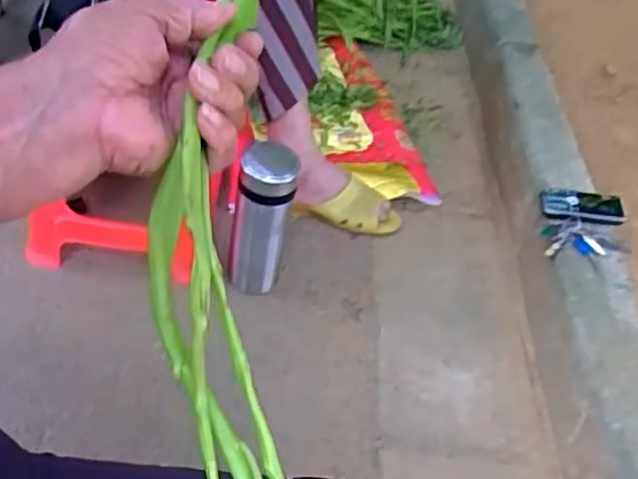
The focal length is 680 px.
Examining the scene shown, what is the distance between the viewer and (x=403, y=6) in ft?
5.417

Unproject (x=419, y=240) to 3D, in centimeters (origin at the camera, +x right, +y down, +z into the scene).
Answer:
(17.0, 0.7, 121.0)

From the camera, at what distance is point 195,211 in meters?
0.343

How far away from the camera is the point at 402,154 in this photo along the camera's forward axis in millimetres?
1338

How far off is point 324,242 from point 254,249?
7.09 inches

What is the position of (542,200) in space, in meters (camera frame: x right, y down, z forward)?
(0.337, -0.054, 1.096)

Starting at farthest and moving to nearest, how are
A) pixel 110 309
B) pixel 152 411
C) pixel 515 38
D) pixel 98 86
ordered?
pixel 515 38 > pixel 110 309 > pixel 152 411 > pixel 98 86

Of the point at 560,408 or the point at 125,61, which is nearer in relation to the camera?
the point at 125,61

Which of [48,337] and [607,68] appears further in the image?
[607,68]

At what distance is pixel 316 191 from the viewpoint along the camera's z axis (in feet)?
3.869

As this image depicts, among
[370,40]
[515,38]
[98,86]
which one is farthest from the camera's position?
[370,40]

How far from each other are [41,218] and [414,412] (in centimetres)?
60.4

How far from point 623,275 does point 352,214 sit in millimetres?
425

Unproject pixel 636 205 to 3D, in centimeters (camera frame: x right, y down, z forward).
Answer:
(53.9, -5.1, 124.0)

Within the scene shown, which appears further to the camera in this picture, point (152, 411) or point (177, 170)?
point (152, 411)

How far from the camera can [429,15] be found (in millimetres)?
1630

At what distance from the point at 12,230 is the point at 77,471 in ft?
2.395

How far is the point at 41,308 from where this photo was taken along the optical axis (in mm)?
953

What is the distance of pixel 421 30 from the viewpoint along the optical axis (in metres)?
1.646

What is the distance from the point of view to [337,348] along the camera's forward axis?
3.284ft

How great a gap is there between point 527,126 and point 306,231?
1.430ft

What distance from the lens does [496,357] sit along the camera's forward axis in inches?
40.86

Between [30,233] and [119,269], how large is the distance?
0.140m
